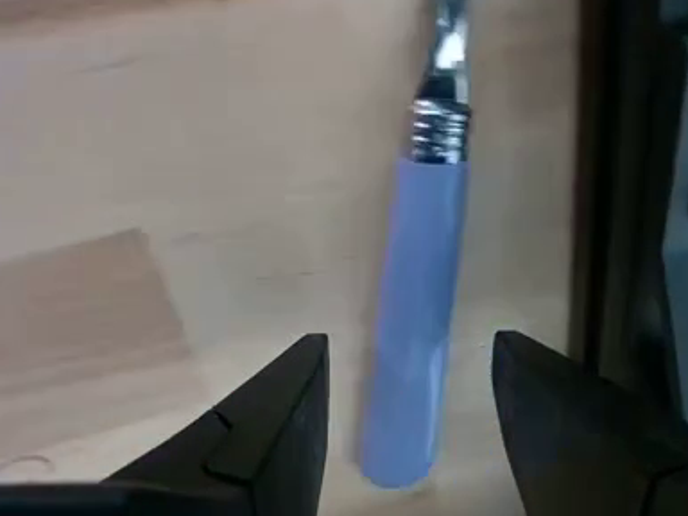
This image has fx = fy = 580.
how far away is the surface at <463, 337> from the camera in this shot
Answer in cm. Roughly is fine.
13 centimetres
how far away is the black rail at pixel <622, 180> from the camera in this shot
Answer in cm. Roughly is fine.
10 centimetres
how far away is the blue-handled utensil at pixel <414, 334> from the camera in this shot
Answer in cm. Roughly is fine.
12 centimetres
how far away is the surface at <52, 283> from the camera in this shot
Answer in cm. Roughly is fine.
11 centimetres
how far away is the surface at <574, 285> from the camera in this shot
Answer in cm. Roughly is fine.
13 centimetres
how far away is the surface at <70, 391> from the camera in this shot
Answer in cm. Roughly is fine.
12 centimetres
